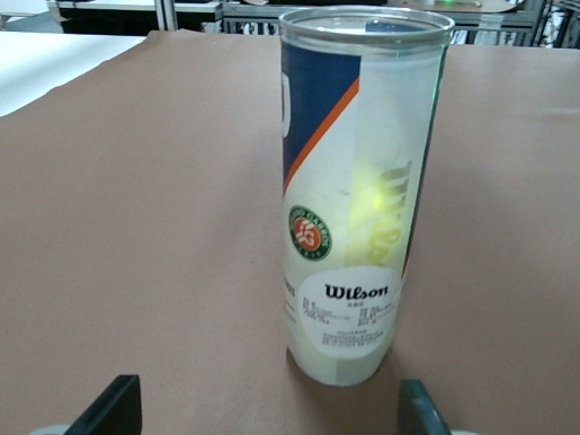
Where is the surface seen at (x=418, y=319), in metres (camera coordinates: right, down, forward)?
(0.097, 0.077, 0.324)

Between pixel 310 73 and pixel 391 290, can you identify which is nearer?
pixel 310 73

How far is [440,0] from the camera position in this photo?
1.737 metres

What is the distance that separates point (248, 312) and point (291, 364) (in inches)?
2.32

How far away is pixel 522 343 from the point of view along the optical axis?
0.999 feet

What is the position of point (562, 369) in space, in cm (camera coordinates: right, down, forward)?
(18.4, 10.3, 28.5)

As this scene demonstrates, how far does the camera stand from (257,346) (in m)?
0.303

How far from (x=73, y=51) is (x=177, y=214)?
2.731 ft

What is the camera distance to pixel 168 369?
287mm

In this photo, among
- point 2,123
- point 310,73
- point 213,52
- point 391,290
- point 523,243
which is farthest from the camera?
point 213,52

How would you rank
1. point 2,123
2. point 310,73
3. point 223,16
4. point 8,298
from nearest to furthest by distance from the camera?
point 310,73 < point 8,298 < point 2,123 < point 223,16

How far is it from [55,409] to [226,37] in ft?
3.585

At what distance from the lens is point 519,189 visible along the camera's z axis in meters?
0.495

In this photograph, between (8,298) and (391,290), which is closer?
(391,290)

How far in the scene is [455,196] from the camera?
0.480m

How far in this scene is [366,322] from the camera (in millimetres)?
242

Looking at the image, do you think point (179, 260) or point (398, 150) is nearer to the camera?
point (398, 150)

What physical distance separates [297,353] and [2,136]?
0.567 meters

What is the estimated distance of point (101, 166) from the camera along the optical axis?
0.542 m

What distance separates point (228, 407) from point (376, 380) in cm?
9.7

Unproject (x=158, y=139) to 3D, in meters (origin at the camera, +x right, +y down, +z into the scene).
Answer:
(-0.182, -0.107, 0.610)

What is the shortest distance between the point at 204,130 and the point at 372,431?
0.494 m

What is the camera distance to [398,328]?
1.038 feet
